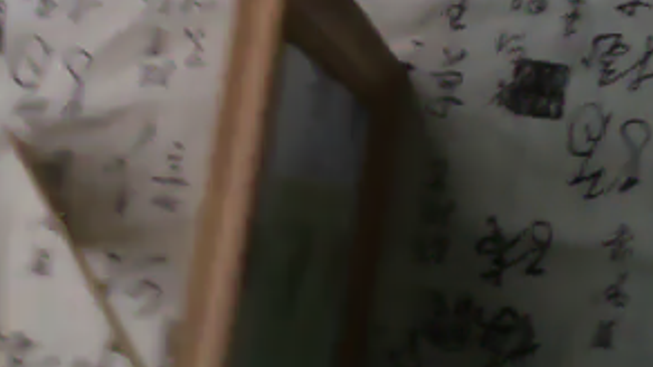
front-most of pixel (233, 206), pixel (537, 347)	Pixel (233, 206)
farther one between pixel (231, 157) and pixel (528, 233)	Pixel (528, 233)
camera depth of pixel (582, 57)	541 mm
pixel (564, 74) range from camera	541 mm
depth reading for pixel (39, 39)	537 mm
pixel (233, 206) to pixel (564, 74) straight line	299 mm
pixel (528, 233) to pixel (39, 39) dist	281 mm
